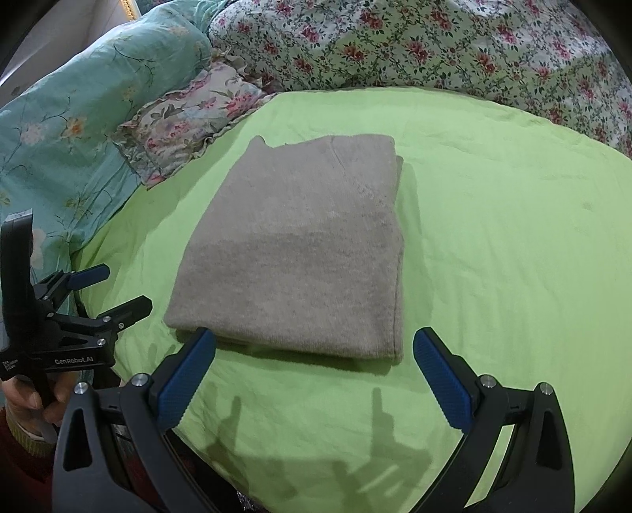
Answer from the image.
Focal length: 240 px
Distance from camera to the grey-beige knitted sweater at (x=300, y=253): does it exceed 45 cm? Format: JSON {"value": false}
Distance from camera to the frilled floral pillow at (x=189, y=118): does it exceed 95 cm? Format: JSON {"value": false}
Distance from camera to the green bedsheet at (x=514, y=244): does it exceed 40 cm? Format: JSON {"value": false}
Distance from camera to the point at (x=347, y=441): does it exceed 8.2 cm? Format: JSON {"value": true}
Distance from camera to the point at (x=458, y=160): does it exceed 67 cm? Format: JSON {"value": false}
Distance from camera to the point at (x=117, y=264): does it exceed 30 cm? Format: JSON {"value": true}
